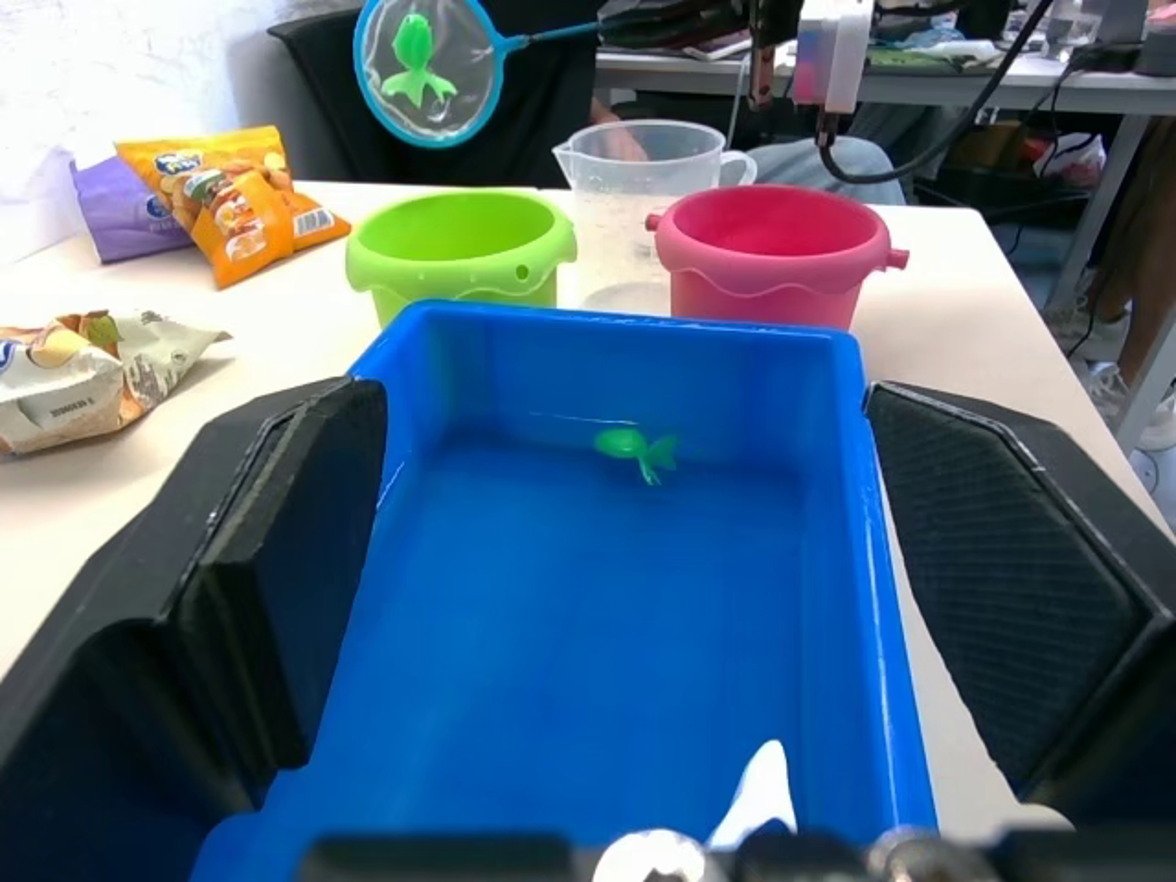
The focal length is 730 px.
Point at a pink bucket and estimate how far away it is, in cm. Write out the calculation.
Pixel: (805, 274)
Edges: (657, 246), (904, 263)
Span in pixels = √((904 - 657)² + (263 - 246)²) = 248 px
Physical span ≈ 11.7 cm
Distance from the camera = focal length × physical span / span in pixels = 730 × 11.7 / 248 = 34.4 cm
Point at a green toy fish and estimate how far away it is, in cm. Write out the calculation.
Pixel: (618, 441)
Edges: (595, 447), (673, 462)
Span in pixels = √((673 - 595)² + (462 - 447)²) = 79 px
Physical span ≈ 3.5 cm
Distance from the camera = focal length × physical span / span in pixels = 730 × 3.5 / 79 = 32.3 cm
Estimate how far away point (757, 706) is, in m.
0.22
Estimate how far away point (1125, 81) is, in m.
0.94
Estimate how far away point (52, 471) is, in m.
0.36
